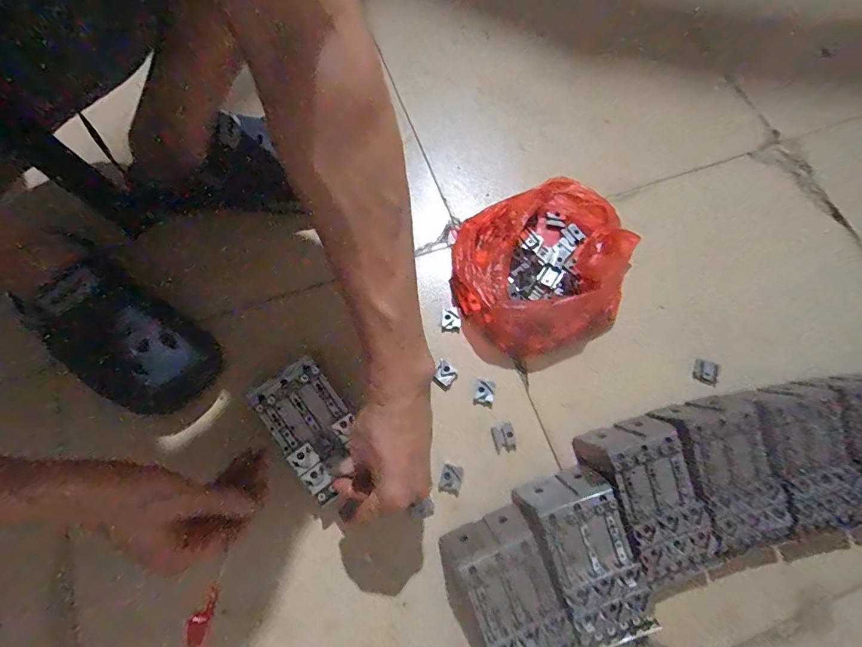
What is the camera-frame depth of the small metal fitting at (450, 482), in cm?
45.5
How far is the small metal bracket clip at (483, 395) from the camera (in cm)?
48.4
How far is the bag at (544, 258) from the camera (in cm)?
50.8
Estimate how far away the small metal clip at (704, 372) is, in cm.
49.7
